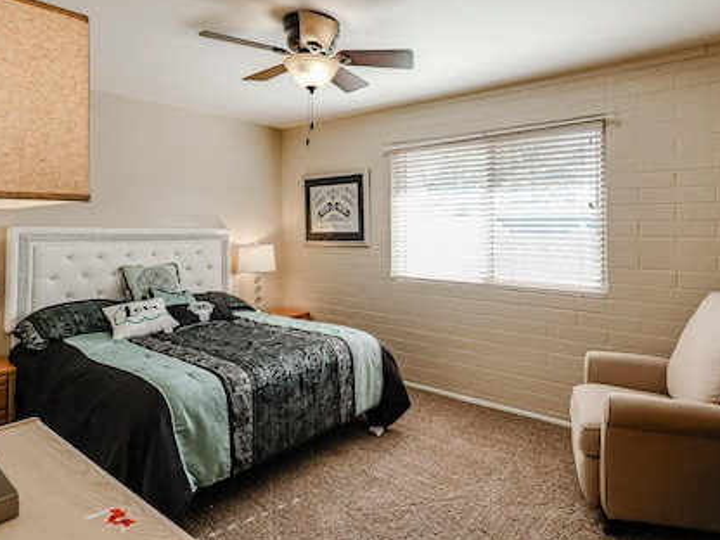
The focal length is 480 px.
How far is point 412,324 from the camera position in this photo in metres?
4.03

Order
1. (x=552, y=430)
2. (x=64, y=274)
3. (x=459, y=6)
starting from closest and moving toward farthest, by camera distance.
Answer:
(x=459, y=6) < (x=552, y=430) < (x=64, y=274)

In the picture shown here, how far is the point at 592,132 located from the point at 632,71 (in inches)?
16.8

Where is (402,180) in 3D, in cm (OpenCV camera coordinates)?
(38, -78, 403)

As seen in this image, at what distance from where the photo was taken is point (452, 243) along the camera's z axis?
373 centimetres

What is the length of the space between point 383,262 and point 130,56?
2.36 m

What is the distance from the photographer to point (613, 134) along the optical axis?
2805mm

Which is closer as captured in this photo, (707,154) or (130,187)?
(707,154)

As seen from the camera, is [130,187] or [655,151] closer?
[655,151]

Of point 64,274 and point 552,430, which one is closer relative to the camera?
point 552,430

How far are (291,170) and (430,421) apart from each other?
2.93 metres

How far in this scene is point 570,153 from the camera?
3.02m

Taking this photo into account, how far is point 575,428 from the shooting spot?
2236 millimetres

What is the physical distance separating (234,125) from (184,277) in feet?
5.04

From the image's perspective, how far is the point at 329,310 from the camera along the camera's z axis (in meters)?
4.70

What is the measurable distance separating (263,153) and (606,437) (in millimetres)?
4088

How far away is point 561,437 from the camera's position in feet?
9.85

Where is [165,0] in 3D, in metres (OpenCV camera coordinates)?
(-0.90, -1.27, 2.28)

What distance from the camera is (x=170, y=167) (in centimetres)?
432

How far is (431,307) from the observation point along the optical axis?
3882 mm

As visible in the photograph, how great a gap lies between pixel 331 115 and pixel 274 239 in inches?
58.0

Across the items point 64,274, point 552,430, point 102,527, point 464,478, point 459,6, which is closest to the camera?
point 102,527

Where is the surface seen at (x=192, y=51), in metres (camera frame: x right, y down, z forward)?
(-0.99, -1.33, 2.93)
